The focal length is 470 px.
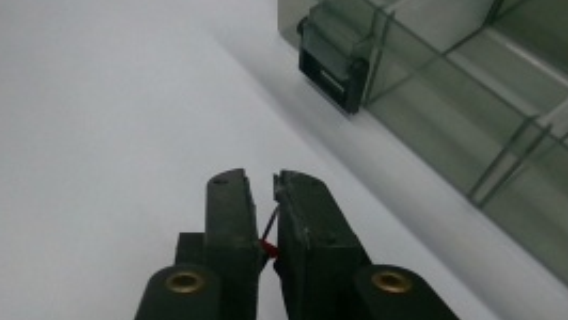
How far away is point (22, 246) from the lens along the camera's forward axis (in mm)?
135

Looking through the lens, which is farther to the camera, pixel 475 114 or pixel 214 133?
pixel 214 133

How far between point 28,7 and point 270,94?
0.390ft

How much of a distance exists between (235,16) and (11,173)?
106 millimetres

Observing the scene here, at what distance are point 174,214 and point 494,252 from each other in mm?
95

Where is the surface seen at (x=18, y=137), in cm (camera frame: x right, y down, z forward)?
(-9.6, -0.8, 15.7)

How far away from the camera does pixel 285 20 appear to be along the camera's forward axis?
17.4cm

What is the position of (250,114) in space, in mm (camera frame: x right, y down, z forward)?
(-12, -16, 164)

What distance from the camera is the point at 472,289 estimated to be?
0.134m

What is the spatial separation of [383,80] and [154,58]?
8.8 cm

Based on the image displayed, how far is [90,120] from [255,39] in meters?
0.071

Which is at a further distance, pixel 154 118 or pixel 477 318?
pixel 154 118

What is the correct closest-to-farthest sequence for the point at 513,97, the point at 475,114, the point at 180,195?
the point at 475,114, the point at 180,195, the point at 513,97

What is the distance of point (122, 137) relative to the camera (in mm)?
158

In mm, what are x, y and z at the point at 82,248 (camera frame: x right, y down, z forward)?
(-62, 27, 135)

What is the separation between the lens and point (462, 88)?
0.398 feet

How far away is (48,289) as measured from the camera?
128 mm

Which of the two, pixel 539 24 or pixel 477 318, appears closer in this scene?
pixel 477 318

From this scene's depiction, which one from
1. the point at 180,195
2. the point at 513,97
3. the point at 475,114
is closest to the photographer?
the point at 475,114

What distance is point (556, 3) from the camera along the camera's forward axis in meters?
0.164

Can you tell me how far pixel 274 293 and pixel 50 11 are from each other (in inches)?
6.20

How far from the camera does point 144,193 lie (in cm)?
14.6

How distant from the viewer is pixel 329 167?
154mm
